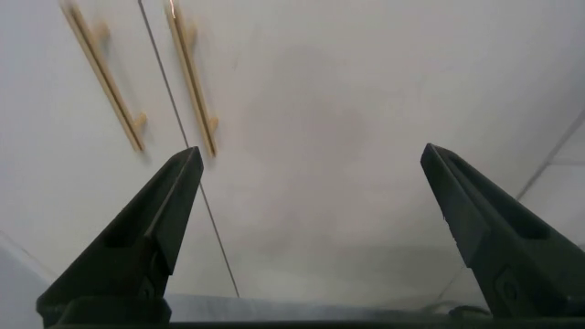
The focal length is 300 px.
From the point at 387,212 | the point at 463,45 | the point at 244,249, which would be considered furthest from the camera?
the point at 244,249

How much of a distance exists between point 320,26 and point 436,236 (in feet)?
1.073

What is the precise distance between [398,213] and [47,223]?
52.0 centimetres

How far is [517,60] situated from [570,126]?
0.332 feet

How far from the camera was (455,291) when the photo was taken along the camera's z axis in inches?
20.54

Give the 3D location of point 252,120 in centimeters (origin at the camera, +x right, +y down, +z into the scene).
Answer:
(-3.6, -4.7, 29.0)

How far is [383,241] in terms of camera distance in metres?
0.426

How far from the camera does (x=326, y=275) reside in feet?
1.681

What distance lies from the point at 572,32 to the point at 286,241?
375 mm

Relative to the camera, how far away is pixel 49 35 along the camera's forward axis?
24.2cm

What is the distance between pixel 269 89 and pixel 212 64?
5.2 centimetres

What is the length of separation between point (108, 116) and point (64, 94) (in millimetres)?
41

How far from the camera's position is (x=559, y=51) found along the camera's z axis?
22.5 centimetres

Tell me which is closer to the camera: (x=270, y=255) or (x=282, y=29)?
(x=282, y=29)

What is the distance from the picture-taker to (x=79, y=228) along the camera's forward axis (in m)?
0.456

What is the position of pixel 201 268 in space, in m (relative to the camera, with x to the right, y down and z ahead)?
(-0.157, 0.178, 0.527)

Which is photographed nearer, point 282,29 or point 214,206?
point 282,29

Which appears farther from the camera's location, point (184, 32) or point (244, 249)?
point (244, 249)

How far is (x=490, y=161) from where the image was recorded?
12.07 inches

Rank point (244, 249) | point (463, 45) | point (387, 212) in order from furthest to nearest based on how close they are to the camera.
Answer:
point (244, 249) > point (387, 212) > point (463, 45)

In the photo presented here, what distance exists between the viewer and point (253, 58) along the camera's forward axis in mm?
244

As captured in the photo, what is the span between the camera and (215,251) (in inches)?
18.91

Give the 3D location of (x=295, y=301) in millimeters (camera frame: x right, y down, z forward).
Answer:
(12, 271, 604)
